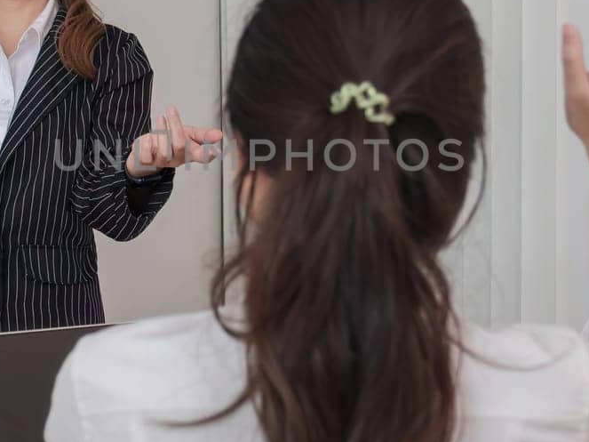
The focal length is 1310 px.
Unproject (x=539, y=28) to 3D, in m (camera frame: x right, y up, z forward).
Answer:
(0.66, 0.52, 3.55)

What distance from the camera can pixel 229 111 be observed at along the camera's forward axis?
3.47 feet

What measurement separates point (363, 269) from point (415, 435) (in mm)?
125

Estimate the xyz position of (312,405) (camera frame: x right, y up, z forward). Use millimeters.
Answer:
(13, -135, 976)

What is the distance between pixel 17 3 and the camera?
2569 mm

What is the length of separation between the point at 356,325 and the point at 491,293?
8.74ft

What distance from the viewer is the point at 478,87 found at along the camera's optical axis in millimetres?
1055

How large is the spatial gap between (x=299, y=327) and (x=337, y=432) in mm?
85

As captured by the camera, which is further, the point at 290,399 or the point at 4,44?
the point at 4,44

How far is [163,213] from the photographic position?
3.64 meters

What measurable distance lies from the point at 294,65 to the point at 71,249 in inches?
63.7

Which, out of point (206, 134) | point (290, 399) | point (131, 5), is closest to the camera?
point (290, 399)

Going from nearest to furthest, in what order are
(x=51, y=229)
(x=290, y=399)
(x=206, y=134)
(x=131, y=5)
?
(x=290, y=399)
(x=206, y=134)
(x=51, y=229)
(x=131, y=5)

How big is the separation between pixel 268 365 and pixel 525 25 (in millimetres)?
2745

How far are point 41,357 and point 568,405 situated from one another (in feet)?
2.62

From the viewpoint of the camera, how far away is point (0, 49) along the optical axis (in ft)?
8.32

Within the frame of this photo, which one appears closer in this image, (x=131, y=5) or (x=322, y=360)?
(x=322, y=360)

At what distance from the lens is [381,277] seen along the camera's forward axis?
971mm

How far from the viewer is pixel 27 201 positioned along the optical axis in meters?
2.47

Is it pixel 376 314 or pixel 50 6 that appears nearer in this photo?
pixel 376 314

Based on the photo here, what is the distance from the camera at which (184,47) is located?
3.73 m

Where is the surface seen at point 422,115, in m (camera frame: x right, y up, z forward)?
(0.10, 0.08, 0.99)

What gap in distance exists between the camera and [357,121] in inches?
38.0
